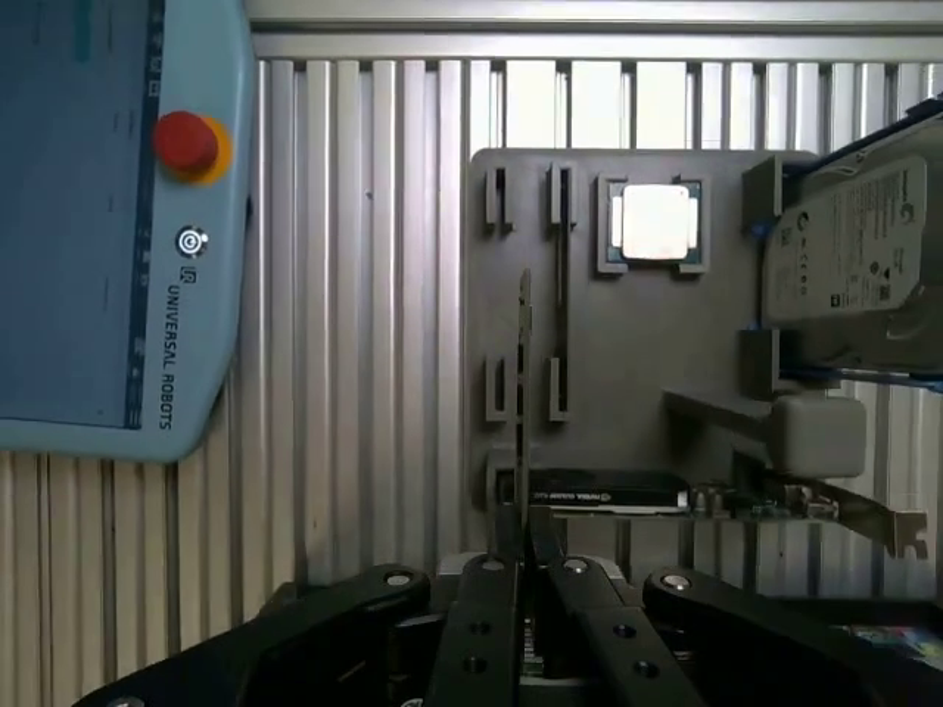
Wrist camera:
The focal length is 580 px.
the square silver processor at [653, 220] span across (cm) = 5.0
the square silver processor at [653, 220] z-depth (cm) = 32.9
